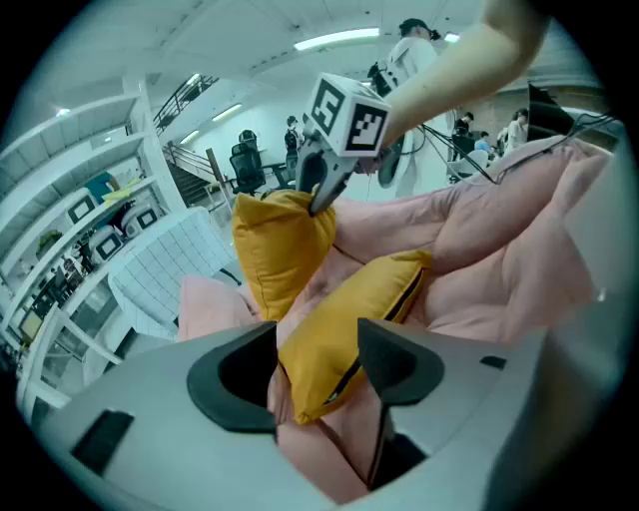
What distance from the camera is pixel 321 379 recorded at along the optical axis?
157 mm

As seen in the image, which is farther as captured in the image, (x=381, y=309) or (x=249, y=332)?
(x=381, y=309)

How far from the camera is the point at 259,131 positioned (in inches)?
140.77

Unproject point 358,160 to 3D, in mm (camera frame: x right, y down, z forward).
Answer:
(54, -116, 173)

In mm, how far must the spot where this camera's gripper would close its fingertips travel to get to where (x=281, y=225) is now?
154

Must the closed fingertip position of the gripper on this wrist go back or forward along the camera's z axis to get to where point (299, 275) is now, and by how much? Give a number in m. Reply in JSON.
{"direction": "forward", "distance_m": 0.136}

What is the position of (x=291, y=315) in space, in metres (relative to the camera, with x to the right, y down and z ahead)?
(-0.076, 0.190, 0.413)

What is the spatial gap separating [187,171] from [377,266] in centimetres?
596.4

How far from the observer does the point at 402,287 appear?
0.237 m

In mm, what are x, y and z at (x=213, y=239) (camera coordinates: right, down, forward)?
(-616, -67, 789)

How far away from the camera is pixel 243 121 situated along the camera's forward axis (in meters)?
3.384

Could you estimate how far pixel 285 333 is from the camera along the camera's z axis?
1.149 feet

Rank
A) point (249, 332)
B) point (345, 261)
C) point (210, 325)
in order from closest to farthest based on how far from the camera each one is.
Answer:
point (249, 332)
point (210, 325)
point (345, 261)

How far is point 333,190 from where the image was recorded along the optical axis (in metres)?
0.212

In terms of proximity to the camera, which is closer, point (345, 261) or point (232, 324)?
point (232, 324)

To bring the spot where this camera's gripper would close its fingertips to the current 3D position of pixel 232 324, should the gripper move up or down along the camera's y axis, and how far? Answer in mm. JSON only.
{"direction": "down", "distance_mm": 76}

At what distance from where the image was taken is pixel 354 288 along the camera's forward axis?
0.831 feet

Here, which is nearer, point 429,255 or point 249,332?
point 249,332

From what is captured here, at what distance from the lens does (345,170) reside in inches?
7.28

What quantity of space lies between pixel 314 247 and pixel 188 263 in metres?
0.819

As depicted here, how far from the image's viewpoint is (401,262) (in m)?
0.284

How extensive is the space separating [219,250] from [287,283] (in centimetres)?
80.5

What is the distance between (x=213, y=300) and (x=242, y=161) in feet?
9.300

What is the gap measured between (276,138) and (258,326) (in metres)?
4.999

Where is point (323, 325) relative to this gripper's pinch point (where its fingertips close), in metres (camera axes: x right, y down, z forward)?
(0.002, 0.059, 0.099)

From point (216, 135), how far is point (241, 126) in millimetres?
1016

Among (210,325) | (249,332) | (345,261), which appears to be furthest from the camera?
(345,261)
